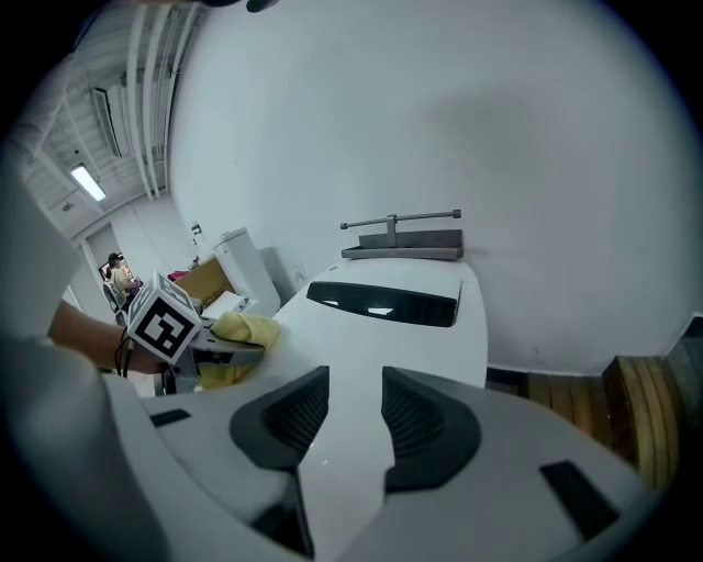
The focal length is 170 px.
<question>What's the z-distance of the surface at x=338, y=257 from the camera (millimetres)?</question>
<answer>603</answer>
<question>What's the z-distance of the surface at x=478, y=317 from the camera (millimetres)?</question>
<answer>189</answer>
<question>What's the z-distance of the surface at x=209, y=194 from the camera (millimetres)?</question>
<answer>1019</answer>
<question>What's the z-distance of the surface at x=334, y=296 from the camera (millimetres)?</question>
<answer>321</answer>
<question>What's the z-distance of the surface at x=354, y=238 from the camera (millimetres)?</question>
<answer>524</answer>
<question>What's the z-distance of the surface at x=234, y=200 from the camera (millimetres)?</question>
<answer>820</answer>
